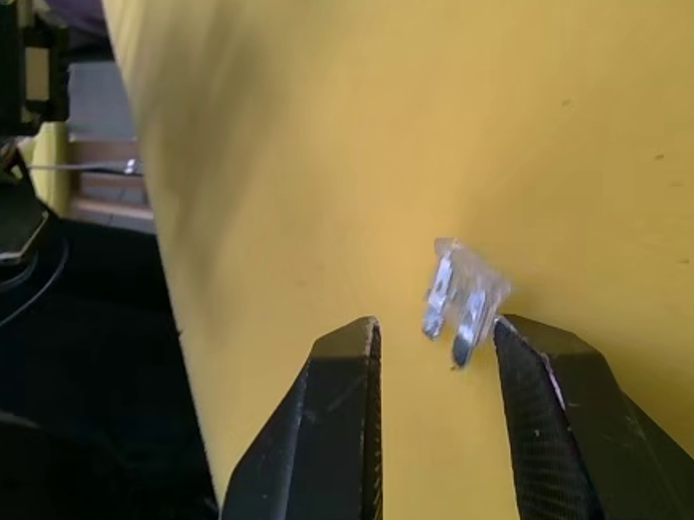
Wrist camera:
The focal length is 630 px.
What's the as-the-crow-flies distance from the point at (583, 509) to the point at (272, 149) (centimetres)? Reply in plain English. About 15.9 centimetres.
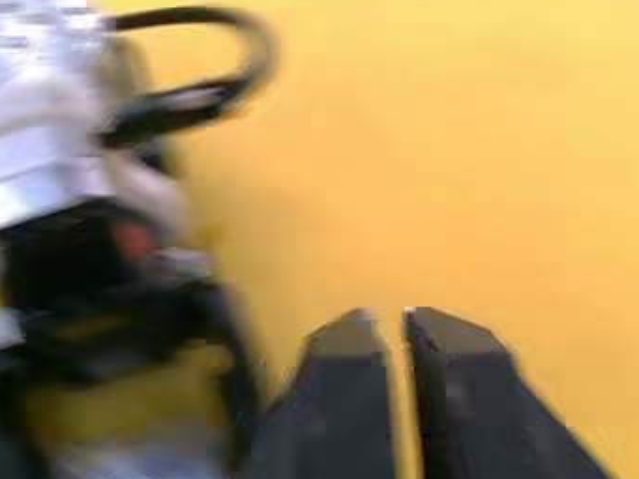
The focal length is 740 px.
What's the as-the-crow-flies distance from the point at (81, 324) to the point at (546, 414) (centimetres)? Reply in plain English. About 16.2 centimetres.
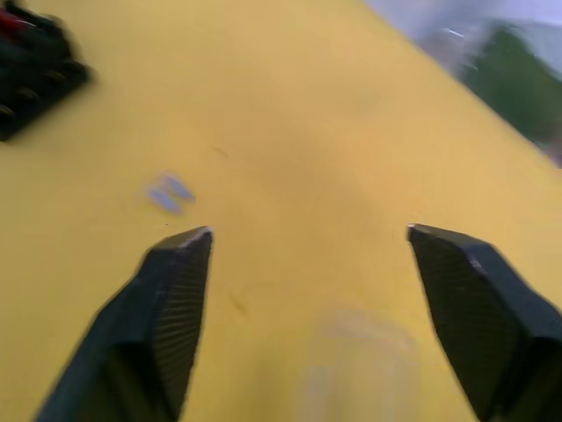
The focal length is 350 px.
What's the as-the-crow-flies distance from the point at (16, 111) to the point at (206, 258) (centimetres)? Reply in plain English. About 14.1 centimetres.
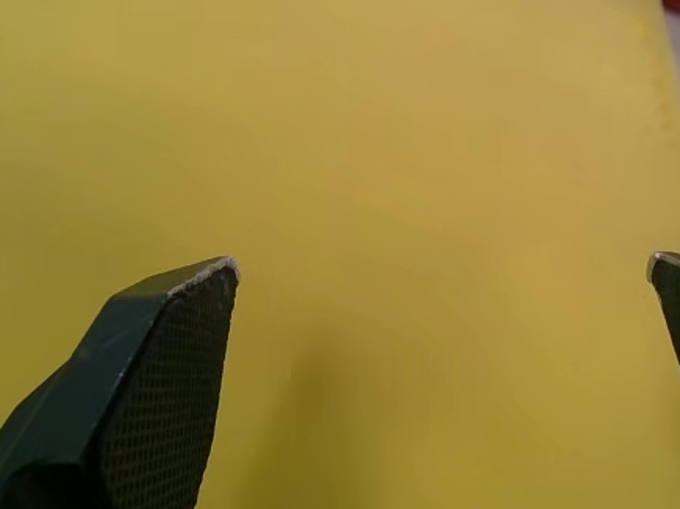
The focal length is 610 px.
What's the as-the-crow-flies distance from the point at (128, 305) to the point at (676, 161) (centimetres)? Reply in plain English. About 20.8 centimetres.
